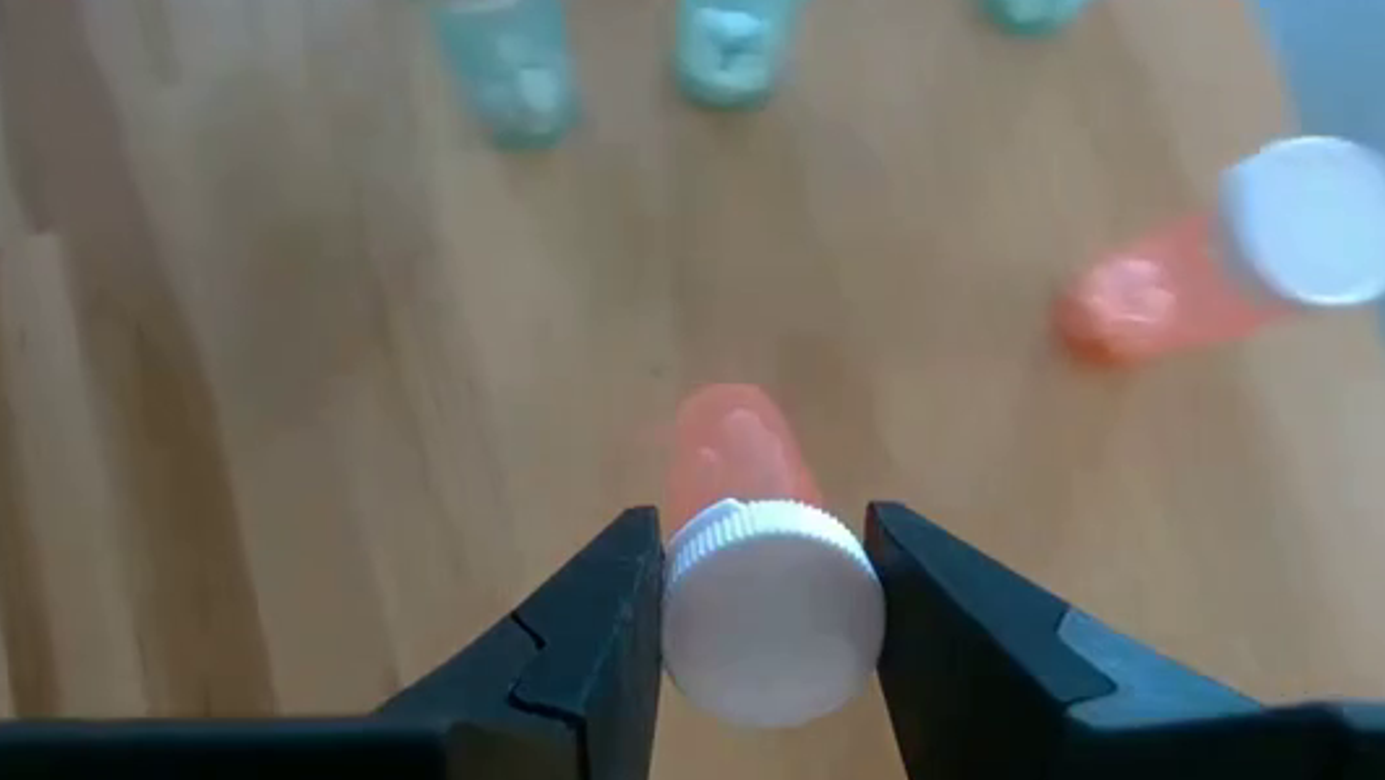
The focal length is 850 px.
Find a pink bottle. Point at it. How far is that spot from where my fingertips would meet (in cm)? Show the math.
Where the fingertips would meet: at (773, 541), depth: about 10.9 cm
Pink bottle: at (729, 447), depth: about 16.5 cm
Ahead = object depth - fingertip depth = 16.5 - 10.9 = 5.6 cm
Right of the fingertips: about -0.3 cm
Down from the fingertips: about -0.9 cm
Total distance = sqrt(ahead^2 + right^2 + down^2) = sqrt(5.6^2 + (-0.3)^2 + (-0.9)^2) = 5.7 cm
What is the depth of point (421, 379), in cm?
32.1
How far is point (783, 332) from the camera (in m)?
0.178
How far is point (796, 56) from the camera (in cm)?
18.6
